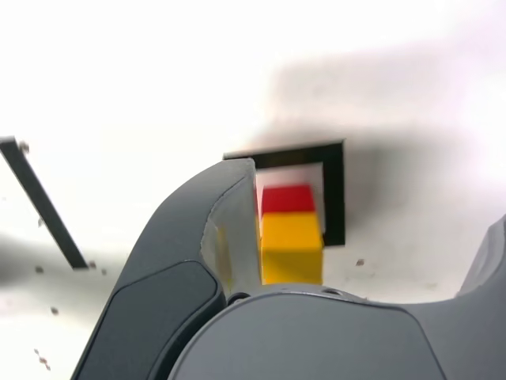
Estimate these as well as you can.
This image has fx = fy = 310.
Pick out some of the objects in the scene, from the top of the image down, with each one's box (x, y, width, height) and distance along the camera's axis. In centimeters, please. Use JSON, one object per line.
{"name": "black strip", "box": [0, 138, 88, 130], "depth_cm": 27.1}
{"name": "black strip", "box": [224, 141, 122, 105], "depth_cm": 24.7}
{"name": "red block", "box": [262, 184, 53, 31], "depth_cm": 24.2}
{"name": "yellow block", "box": [261, 212, 62, 72], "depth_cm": 20.3}

